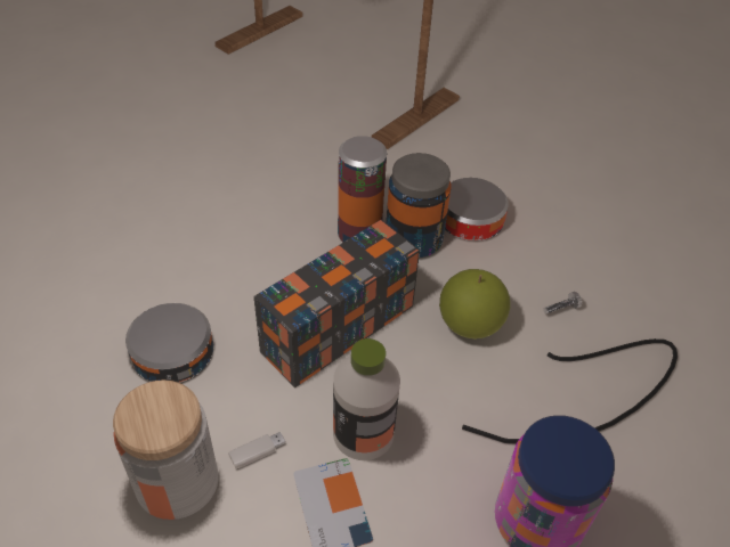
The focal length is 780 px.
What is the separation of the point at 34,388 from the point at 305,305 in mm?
289

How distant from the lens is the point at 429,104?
1.115m

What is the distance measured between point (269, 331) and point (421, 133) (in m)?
0.439

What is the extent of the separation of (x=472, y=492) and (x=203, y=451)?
25.3 centimetres

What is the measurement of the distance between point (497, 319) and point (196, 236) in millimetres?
376

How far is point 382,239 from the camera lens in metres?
0.815

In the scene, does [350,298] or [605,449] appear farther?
[350,298]

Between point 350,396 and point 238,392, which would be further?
point 238,392

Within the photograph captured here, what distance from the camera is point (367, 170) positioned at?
33.05 inches

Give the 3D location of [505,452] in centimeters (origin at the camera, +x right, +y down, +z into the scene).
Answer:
(13.7, 17.5, 75.7)

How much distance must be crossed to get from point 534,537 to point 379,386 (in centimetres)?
18.1

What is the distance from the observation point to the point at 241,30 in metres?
1.227

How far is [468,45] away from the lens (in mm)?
1246

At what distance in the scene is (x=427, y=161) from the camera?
876mm

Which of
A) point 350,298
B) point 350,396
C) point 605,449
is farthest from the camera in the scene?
point 350,298

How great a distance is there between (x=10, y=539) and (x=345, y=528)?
291 mm

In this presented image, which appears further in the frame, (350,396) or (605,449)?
(350,396)

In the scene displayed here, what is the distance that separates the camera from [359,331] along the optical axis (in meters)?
0.823

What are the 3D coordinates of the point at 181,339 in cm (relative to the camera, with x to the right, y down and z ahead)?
(-18.5, 6.6, 79.3)

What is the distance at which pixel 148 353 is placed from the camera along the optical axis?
78.0 cm

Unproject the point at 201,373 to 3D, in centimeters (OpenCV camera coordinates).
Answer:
(-16.9, 10.3, 80.8)

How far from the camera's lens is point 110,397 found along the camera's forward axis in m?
0.786

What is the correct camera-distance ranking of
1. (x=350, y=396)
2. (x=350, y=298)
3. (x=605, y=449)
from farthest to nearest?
1. (x=350, y=298)
2. (x=350, y=396)
3. (x=605, y=449)
